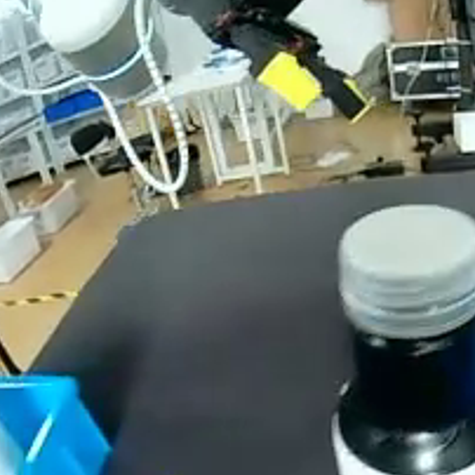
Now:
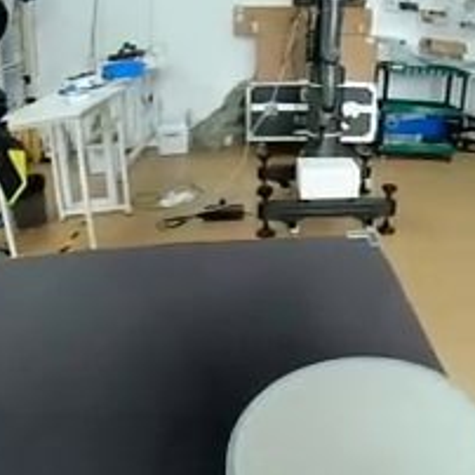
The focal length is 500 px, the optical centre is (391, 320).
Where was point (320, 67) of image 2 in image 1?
[468, 24]
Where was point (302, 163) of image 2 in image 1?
[459, 118]
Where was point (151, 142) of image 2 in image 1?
[297, 108]
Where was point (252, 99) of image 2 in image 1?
[394, 61]
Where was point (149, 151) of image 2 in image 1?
[296, 117]
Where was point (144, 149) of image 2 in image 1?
[291, 115]
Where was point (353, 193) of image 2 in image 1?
out of view
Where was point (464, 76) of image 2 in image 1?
out of view
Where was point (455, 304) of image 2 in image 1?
out of view
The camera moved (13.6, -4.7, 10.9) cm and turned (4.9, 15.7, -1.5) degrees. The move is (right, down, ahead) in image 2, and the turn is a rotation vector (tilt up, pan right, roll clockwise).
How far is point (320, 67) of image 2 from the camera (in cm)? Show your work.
Same point in image 1: (468, 24)
Lens distortion: too large to triangulate
Estimated depth ≈ 210.3 cm
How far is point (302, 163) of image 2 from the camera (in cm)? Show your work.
Same point in image 1: (459, 118)
Lens distortion: too large to triangulate
Estimated depth ≈ 229.1 cm
